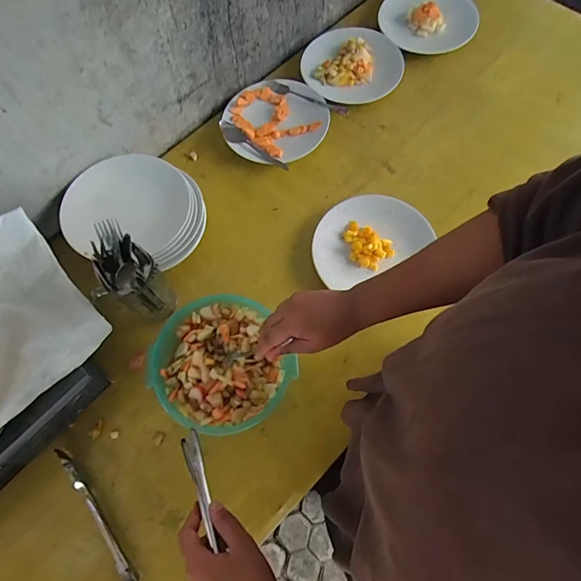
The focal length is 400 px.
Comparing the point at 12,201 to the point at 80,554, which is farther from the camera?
the point at 12,201

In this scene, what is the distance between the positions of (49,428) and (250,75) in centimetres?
72.1

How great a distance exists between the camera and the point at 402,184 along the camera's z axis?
2.395 feet

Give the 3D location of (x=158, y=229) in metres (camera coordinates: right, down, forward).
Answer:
(-0.224, -0.104, 0.690)

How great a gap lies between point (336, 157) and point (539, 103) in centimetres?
42.5

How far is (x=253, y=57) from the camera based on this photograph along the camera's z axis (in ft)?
2.597

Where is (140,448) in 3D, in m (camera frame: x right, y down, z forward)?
(-0.218, 0.229, 0.587)

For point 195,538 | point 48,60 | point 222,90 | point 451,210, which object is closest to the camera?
point 195,538

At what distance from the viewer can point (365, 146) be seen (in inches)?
29.80

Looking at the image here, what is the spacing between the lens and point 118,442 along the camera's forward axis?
23.22 inches

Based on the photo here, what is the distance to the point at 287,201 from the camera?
725mm

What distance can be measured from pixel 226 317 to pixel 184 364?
89 millimetres

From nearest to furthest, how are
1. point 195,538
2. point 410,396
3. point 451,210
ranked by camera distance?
point 410,396 → point 195,538 → point 451,210

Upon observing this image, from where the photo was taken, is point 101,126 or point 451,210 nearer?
point 101,126

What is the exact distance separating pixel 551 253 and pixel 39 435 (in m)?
0.619

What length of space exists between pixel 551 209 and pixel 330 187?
0.451 m

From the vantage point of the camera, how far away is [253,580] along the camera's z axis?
1.199 feet

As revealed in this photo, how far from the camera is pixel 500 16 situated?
0.844 m

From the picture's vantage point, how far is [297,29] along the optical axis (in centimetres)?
82.0

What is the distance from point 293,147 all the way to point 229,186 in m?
0.138

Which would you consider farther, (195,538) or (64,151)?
(64,151)

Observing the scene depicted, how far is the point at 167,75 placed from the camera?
672 millimetres

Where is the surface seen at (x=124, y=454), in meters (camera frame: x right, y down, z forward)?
(-0.240, 0.237, 0.585)
